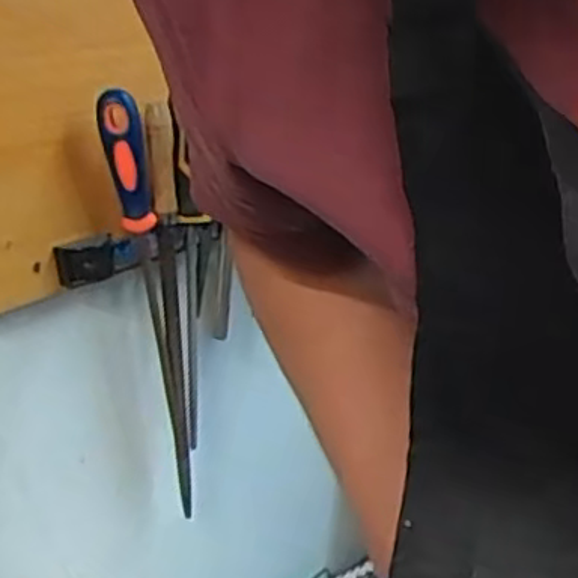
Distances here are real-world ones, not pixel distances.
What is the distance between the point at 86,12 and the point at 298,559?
56.8cm

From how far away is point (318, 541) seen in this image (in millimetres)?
927

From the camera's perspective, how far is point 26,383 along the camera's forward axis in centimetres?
67.3

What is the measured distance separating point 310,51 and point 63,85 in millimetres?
448

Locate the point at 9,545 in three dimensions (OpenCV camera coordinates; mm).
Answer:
(-211, 194, 675)

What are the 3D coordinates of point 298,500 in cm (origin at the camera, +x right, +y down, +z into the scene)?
(1.0, 22.1, 91.5)

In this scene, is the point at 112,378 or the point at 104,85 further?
the point at 112,378

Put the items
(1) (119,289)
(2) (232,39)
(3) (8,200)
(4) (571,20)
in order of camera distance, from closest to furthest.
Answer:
(4) (571,20) < (2) (232,39) < (3) (8,200) < (1) (119,289)

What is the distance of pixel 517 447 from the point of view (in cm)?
23.4

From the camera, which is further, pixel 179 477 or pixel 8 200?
pixel 179 477

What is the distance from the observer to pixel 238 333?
82.6 cm

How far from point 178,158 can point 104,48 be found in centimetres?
9.4

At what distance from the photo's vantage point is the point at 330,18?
0.23 meters

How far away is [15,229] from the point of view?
621 millimetres

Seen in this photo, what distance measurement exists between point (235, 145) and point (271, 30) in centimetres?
4.2

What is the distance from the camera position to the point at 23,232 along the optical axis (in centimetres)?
62.4

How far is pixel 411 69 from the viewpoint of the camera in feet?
0.66

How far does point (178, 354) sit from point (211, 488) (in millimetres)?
160

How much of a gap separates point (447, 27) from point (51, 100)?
19.51 inches

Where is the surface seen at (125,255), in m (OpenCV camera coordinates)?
(-0.124, -0.026, 0.677)

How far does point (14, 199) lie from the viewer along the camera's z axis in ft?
2.02

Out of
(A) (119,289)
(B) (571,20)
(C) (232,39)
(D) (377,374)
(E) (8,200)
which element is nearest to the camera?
(B) (571,20)

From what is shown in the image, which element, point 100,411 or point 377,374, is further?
point 100,411
